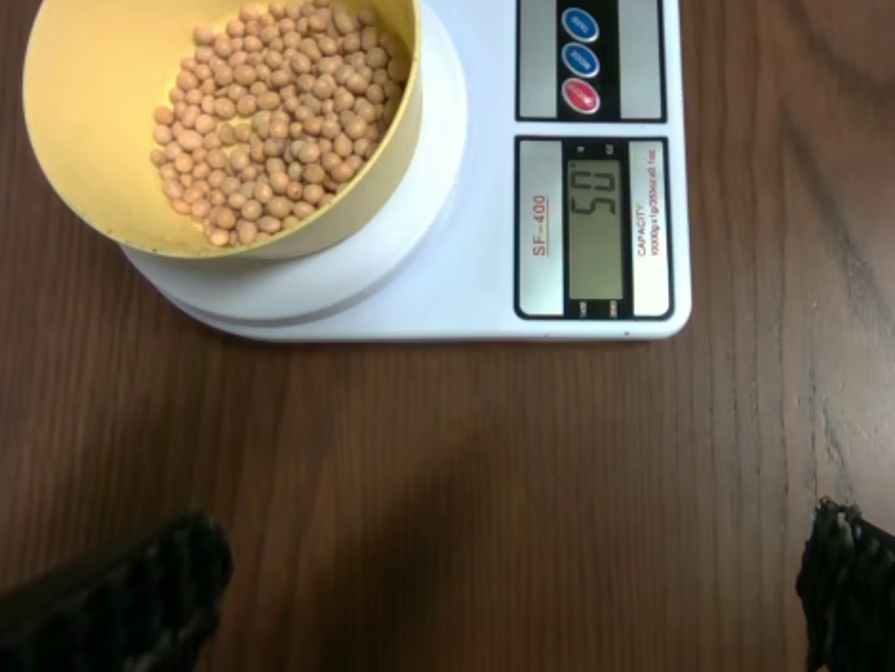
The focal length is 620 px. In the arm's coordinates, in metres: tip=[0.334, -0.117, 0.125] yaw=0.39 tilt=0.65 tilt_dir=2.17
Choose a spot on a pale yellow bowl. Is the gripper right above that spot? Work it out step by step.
Pale yellow bowl: at (109, 44)
Spot straight below the gripper: (569, 490)
Error right in the picture ≈ -0.141 m
Error up in the picture ≈ 0.139 m
Picture right, in the arm's axes = (cos(yaw), sin(yaw)) = (cos(0.39), sin(0.39)) = (0.925, 0.380)
Picture up, in the arm's axes = (-sin(yaw), cos(yaw)) = (-0.380, 0.925)
Move = error right · picture right + error up · picture up = -0.141 · (0.925, 0.380) + 0.139 · (-0.380, 0.925) = (-0.183, 0.075) m
Target = tip + move = (0.334, -0.117) + (-0.183, 0.075) = (0.151, -0.042) m
Distance to move = √((-0.183)² + 0.075²) = 0.198 m
Lined up (within 0.02 m)? 0.198 ≥ 0.02, so no
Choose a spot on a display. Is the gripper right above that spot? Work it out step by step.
Display: at (596, 259)
Spot straight below the gripper: (569, 490)
Error right in the picture ≈ 0.011 m
Error up in the picture ≈ 0.079 m
Picture right, in the arm's axes = (cos(yaw), sin(yaw)) = (cos(0.39), sin(0.39)) = (0.925, 0.380)
Picture up, in the arm's axes = (-sin(yaw), cos(yaw)) = (-0.380, 0.925)
Move = error right · picture right + error up · picture up = 0.011 · (0.925, 0.380) + 0.079 · (-0.380, 0.925) = (-0.020, 0.077) m
Target = tip + move = (0.334, -0.117) + (-0.020, 0.077) = (0.314, -0.040) m
Distance to move = √((-0.020)² + 0.077²) = 0.080 m
Lined up (within 0.02 m)? 0.080 ≥ 0.02, so no
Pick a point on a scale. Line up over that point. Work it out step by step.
Scale: at (520, 244)
Spot straight below the gripper: (569, 490)
Error right in the picture ≈ -0.015 m
Error up in the picture ≈ 0.084 m
Picture right, in the arm's axes = (cos(yaw), sin(yaw)) = (cos(0.39), sin(0.39)) = (0.925, 0.380)
Picture up, in the arm's axes = (-sin(yaw), cos(yaw)) = (-0.380, 0.925)
Move = error right · picture right + error up · picture up = -0.015 · (0.925, 0.380) + 0.084 · (-0.380, 0.925) = (-0.046, 0.072) m
Target = tip + move = (0.334, -0.117) + (-0.046, 0.072) = (0.288, -0.045) m
Distance to move = √((-0.046)² + 0.072²) = 0.085 m
Lined up before moving (within 0.02 m)? 0.085 ≥ 0.02, so no
